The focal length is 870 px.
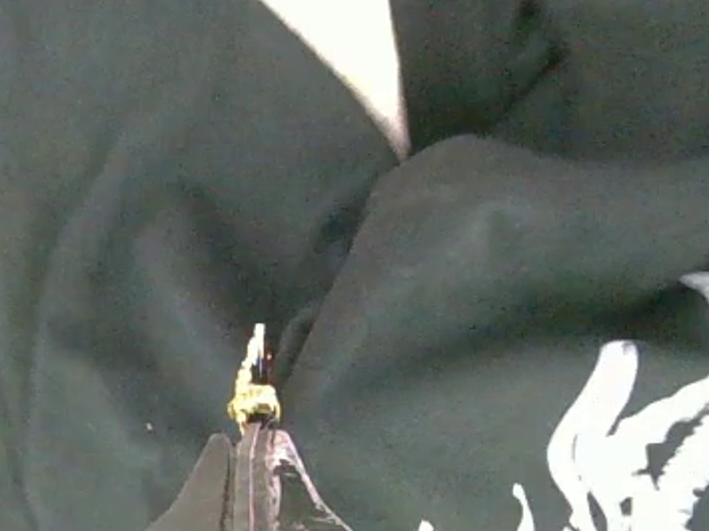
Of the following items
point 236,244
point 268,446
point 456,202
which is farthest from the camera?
point 236,244

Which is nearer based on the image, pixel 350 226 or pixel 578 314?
pixel 578 314

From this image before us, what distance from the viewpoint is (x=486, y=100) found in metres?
0.233

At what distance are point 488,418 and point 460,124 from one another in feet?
0.259

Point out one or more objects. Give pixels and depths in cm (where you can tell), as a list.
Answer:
- garment (50, 260): 24.2 cm
- brooch (254, 388)

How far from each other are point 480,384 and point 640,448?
4.9 centimetres

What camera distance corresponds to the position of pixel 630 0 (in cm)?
21.4

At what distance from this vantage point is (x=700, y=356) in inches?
9.19

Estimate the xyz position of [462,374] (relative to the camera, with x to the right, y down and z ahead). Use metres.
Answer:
(0.026, 0.027, 0.213)

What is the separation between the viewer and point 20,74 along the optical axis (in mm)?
231

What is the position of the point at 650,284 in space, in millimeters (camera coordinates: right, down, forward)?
(71, 5, 219)

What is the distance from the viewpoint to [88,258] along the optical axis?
0.244 metres

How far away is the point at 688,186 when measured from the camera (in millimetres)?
208

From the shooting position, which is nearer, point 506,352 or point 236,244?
point 506,352

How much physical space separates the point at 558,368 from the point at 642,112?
65mm

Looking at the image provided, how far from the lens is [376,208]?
8.51 inches

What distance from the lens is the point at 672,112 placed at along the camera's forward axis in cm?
21.9

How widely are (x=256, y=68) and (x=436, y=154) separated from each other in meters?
0.060
